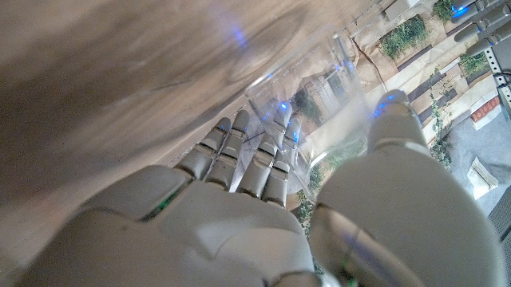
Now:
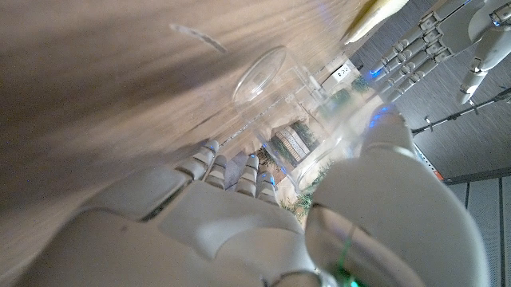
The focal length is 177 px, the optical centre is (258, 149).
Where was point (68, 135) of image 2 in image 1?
[61, 182]
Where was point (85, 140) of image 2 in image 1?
[79, 176]
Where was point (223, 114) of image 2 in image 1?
[224, 101]
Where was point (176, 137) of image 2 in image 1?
[173, 134]
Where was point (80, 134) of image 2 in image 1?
[71, 177]
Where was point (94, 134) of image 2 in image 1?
[84, 171]
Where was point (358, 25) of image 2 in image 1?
out of view
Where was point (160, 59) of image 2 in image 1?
[109, 125]
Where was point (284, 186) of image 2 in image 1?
[310, 140]
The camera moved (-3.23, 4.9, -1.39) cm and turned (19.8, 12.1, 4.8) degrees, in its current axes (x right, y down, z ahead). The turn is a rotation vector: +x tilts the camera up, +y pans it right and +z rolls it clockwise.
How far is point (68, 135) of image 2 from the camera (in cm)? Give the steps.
Match in image 1: (61, 182)
Lens distortion: small
Without the rotation = (61, 182) rotated by (-19.8, -12.1, -4.8) degrees = (-103, 313)
Parallax in y = 313 - 135 = 178 px
Pixels from centre = 313 - 149 = 164 px
Depth = (focal length * move down - pixels from centre * move ahead) / parallax = (177 * 4.9 - 164 * (-1.39)) / 178 = (867.3 - (-227.96)) / 178 = 1095.26 / 178 = 6.2 cm
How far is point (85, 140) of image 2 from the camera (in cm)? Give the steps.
Match in image 1: (79, 176)
Lens distortion: small
Without the rotation = (79, 176) rotated by (-19.8, -12.1, -4.8) degrees = (-59, 295)
Parallax in y = 295 - 140 = 155 px
Pixels from centre = 295 - 149 = 146 px
Depth = (focal length * move down - pixels from centre * move ahead) / parallax = (177 * 4.9 - 146 * (-1.39)) / 155 = (867.3 - (-202.94)) / 155 = 1070.24 / 155 = 6.9 cm
